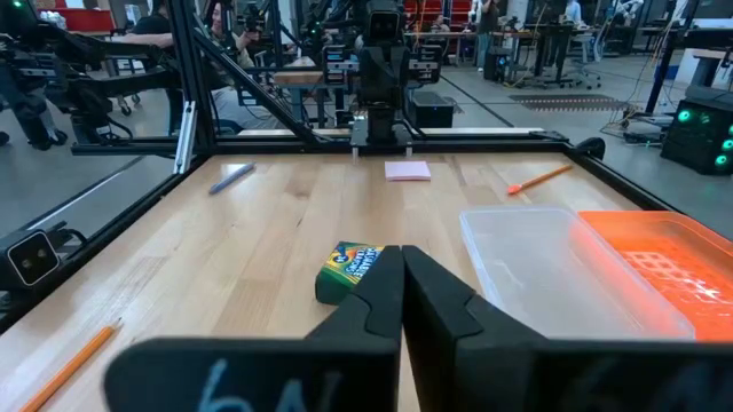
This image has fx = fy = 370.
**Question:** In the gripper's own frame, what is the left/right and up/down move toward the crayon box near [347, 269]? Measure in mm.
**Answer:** 26 mm to the left and 127 mm down

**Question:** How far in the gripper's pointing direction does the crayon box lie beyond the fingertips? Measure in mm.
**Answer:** 217 mm

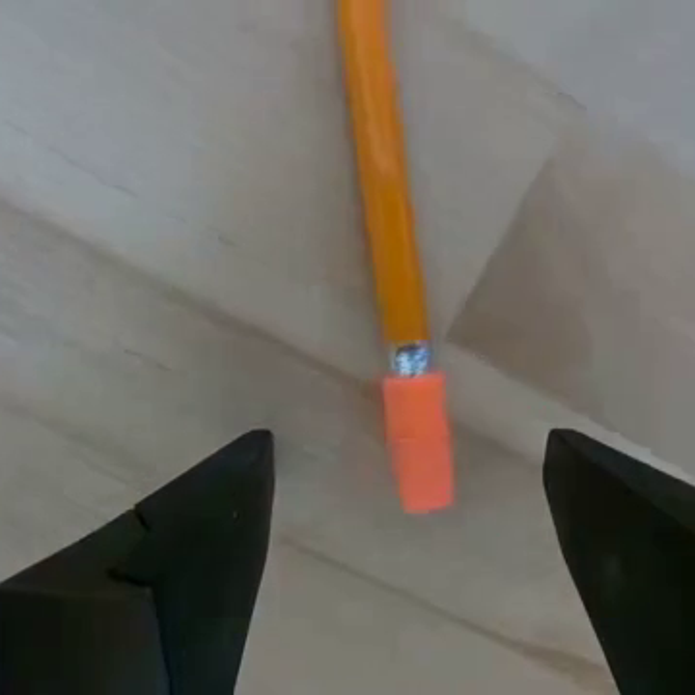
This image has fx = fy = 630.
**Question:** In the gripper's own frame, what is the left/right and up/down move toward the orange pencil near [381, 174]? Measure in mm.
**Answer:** 4 mm to the left and 48 mm up

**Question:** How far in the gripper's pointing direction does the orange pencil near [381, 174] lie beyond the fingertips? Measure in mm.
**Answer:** 13 mm

